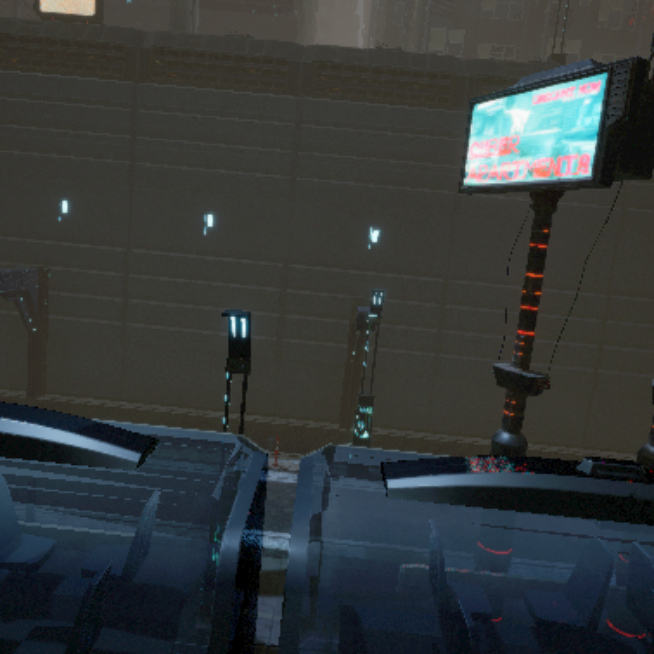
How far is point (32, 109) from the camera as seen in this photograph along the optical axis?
19.8 meters

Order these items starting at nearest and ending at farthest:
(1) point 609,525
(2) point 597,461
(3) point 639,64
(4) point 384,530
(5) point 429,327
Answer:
(2) point 597,461 → (1) point 609,525 → (3) point 639,64 → (4) point 384,530 → (5) point 429,327

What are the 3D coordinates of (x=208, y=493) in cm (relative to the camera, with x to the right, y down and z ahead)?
(-314, 438, 1454)

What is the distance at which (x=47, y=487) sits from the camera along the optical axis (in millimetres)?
13946

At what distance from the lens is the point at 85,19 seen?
68.3 ft

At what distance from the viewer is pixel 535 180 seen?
808 cm

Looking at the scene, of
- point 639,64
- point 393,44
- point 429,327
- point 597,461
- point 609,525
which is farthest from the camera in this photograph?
point 393,44

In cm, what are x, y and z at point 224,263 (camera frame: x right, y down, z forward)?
(-388, -238, 2056)

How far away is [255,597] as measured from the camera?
18.4ft

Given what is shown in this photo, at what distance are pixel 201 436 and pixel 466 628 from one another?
15557 millimetres

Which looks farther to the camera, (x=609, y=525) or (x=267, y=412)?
(x=267, y=412)

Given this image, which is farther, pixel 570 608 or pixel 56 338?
pixel 56 338

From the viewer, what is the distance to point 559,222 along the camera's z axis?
800 inches

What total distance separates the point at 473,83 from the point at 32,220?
17.1 meters

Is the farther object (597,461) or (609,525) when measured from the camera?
(609,525)

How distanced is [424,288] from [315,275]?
4074 mm

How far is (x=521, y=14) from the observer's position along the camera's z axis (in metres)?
30.0

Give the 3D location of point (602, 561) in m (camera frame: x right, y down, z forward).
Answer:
(2.52, 2.14, 5.18)

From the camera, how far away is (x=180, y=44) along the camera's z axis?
20.1 m

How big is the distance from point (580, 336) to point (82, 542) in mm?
19398

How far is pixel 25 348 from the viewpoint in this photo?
2125 cm

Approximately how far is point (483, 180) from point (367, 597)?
26.6 ft

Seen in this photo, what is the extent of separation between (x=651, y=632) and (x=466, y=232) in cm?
1677
